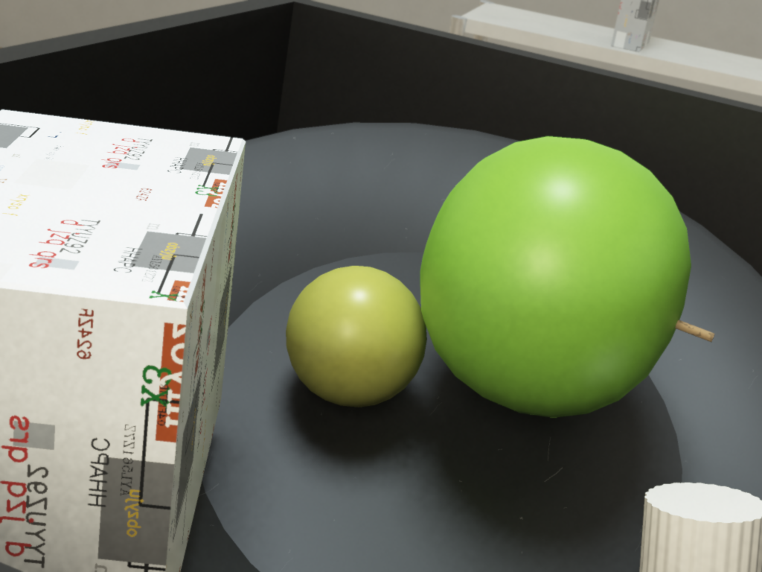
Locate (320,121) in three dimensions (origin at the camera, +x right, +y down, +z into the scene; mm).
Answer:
(-26, -70, 538)

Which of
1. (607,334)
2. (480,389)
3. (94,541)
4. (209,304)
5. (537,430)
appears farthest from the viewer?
(537,430)

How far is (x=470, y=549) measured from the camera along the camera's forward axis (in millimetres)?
341

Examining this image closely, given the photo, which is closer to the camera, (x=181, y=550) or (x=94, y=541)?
(x=94, y=541)

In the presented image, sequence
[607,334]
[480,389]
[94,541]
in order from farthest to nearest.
[480,389], [607,334], [94,541]

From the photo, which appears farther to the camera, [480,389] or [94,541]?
[480,389]

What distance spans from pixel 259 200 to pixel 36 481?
0.196 metres

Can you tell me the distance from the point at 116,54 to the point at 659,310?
0.650 feet

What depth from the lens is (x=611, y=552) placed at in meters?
0.346

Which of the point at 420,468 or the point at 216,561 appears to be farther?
the point at 420,468

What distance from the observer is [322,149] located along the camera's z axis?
0.429 metres

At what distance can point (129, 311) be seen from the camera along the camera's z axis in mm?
216

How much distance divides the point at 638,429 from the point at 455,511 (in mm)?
66

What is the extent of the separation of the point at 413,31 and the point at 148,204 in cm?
26.8

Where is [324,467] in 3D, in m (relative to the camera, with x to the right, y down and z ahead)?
(-0.016, 0.050, 0.353)

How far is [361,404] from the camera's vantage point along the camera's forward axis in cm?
35.4

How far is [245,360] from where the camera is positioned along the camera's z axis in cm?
37.5

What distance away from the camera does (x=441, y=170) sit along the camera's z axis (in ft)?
1.418

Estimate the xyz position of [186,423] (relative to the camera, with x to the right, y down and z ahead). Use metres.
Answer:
(-0.037, 0.026, 0.242)

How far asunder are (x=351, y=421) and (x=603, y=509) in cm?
7.5

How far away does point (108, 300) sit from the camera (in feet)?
0.705

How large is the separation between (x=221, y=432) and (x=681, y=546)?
0.421 ft

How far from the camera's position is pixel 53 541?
0.756 feet
